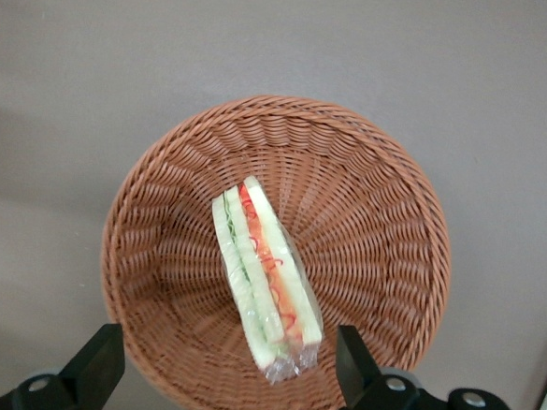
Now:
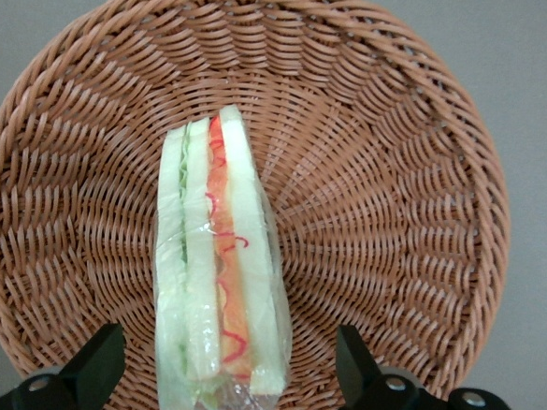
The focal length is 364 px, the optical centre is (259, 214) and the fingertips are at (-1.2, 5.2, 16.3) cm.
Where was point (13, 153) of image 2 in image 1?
[129, 211]
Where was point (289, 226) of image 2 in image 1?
[304, 243]
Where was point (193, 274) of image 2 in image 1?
[256, 286]
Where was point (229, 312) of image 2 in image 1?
[281, 303]
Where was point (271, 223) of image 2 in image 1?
[292, 245]
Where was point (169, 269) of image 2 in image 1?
[241, 287]
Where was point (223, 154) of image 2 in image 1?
[253, 210]
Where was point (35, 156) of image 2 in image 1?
[140, 210]
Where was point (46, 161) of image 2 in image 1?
[147, 213]
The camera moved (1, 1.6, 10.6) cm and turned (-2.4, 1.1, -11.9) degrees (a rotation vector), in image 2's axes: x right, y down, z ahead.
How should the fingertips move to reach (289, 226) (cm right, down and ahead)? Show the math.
Match in image 1: (304, 243)
Lens distortion: small, but the point shifts too little to triangulate reliably
Estimated depth ≈ 23.7 cm
Right of the camera = (x − centre x) × depth / focal length = (289 − 259) × 23.7 / 364 = 2.0 cm
Down from the camera = (y − centre y) × depth / focal length = (226 − 214) × 23.7 / 364 = 0.8 cm
From the fingertips = (right, down, depth) − fingertips = (2.0, 0.8, 23.7) − (-1.2, 5.2, 16.3) = (3.2, -4.4, 7.4) cm
If I closed now, would that point be between the fingertips? no
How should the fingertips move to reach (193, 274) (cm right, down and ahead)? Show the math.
Match in image 1: (256, 286)
Lens distortion: small
Without the rotation = (256, 286) rotated by (2.4, -1.1, 11.9) degrees = (236, 268)
Parallax in x = 236 − 193 = 43 px
Pixels from centre = 236 − 259 = -23 px
Depth = (focal length × move right − pixels from centre × move ahead) / parallax = (364 × 1 − (-23) × 10.6) / 43 = (364 − (-243.8)) / 43 = 607.8 / 43 = 14.1 cm
Right of the camera = (x − centre x) × depth / focal length = (193 − 259) × 14.1 / 364 = -2.6 cm
Down from the camera = (y − centre y) × depth / focal length = (274 − 214) × 14.1 / 364 = 2.3 cm
From the fingertips = (right, down, depth) − fingertips = (-2.6, 2.3, 14.1) − (-1.2, 5.2, 16.3) = (-1.4, -2.9, -2.2) cm
If I closed now, would that point be between the fingertips? no
